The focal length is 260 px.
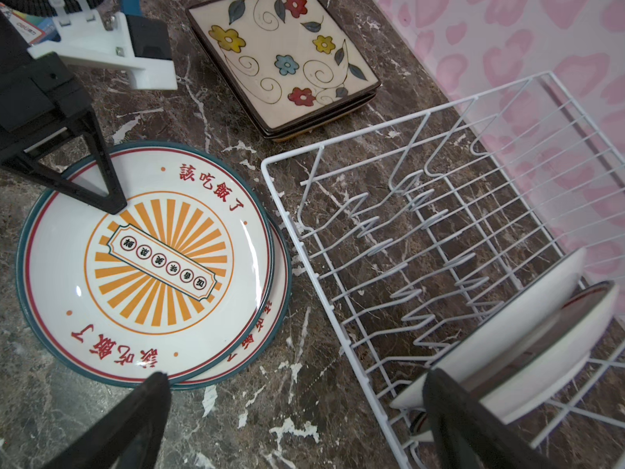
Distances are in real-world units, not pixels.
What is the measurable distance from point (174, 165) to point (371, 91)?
0.307m

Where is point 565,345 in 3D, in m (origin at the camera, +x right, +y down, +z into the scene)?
(0.147, 0.061, 0.162)

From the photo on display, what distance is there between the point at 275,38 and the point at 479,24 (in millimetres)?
342

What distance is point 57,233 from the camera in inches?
7.69

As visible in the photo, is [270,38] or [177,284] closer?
[177,284]

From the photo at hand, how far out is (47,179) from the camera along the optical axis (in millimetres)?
170

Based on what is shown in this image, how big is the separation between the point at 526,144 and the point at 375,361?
430mm

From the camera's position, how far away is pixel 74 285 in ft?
0.662

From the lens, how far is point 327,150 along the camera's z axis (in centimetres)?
38.7

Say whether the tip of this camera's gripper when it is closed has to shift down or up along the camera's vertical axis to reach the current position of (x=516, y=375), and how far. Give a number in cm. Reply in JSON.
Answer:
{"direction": "down", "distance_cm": 2.8}

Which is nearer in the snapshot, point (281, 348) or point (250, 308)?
point (250, 308)

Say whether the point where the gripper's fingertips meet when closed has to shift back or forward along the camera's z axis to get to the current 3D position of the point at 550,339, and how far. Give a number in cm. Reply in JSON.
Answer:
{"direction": "forward", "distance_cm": 7.3}

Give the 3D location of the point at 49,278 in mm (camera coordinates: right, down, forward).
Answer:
(-206, 32, 192)

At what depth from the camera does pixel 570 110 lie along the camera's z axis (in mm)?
411

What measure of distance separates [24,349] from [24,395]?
0.036 meters

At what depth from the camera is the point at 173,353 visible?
224mm

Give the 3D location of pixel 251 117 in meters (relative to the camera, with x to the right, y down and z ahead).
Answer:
(-0.078, -0.139, 0.329)

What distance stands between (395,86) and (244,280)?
0.420 meters

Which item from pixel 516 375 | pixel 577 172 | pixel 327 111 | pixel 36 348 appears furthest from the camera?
pixel 577 172

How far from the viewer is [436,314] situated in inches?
13.65

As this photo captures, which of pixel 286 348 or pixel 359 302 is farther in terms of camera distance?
pixel 359 302

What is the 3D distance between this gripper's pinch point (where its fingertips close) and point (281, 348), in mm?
201

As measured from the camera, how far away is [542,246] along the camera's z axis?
17.42 inches

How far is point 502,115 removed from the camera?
477mm

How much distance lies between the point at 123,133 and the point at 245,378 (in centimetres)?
30.7

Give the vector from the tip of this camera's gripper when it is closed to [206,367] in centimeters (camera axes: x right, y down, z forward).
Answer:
(-8.7, 5.9, 13.2)

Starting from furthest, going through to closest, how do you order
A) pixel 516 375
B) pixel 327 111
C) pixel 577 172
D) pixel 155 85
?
pixel 577 172 > pixel 327 111 > pixel 155 85 > pixel 516 375
